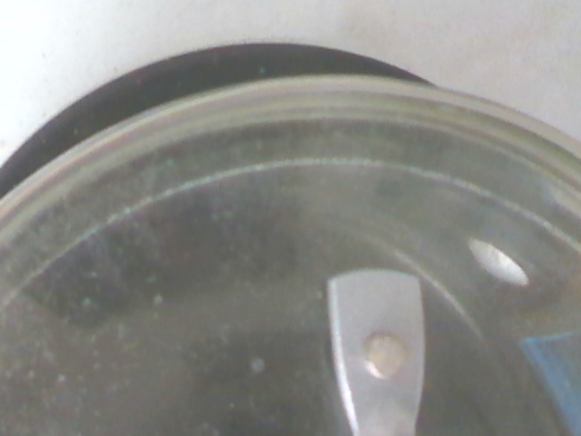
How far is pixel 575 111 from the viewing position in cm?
28.8

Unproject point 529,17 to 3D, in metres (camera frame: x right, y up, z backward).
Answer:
(0.065, 0.055, -0.283)

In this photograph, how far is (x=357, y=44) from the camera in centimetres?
27.3

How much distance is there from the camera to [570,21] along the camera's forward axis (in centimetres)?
28.5

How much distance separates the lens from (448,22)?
0.912 feet

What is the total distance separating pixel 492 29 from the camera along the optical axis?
281 millimetres

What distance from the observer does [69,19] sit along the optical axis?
0.256 metres

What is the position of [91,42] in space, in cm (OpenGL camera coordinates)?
(-5.1, 4.5, -25.8)

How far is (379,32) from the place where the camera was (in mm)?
274

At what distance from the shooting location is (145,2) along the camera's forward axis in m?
0.260

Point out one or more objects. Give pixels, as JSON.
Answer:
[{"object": "lid", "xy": [214, 356]}]
